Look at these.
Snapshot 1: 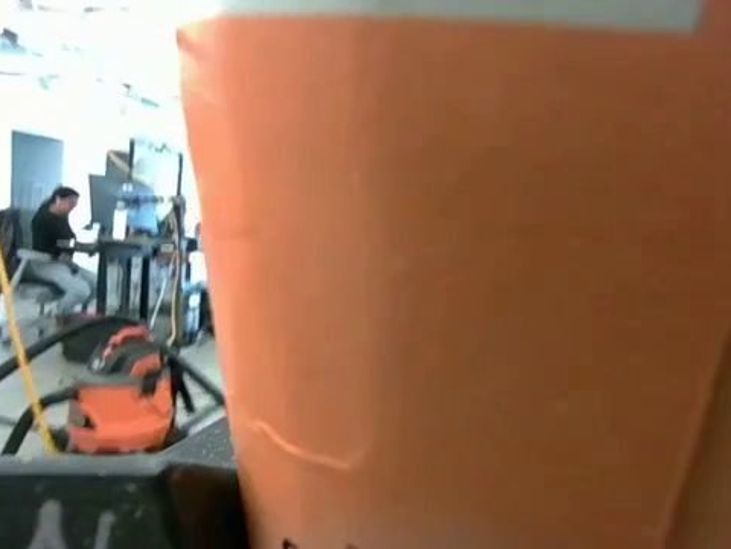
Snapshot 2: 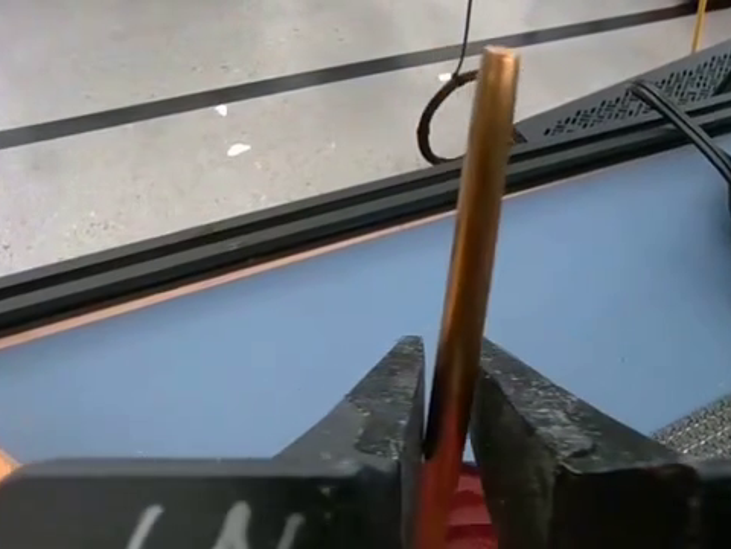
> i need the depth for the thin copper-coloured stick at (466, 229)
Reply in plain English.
Roughly 8 cm.
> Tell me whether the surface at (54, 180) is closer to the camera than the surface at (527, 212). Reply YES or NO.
NO
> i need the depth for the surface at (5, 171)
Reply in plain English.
Roughly 138 cm from the viewpoint.
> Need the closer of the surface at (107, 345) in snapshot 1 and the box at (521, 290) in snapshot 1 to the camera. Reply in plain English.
Pretty sure it's the box at (521, 290) in snapshot 1.
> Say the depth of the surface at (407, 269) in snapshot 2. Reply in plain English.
Somewhere near 26 cm.
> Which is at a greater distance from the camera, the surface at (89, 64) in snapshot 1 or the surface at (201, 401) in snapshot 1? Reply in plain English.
My answer is the surface at (89, 64) in snapshot 1.
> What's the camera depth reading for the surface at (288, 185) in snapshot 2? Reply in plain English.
Approximately 137 cm.
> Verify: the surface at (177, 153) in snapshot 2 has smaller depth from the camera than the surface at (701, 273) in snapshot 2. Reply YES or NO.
NO
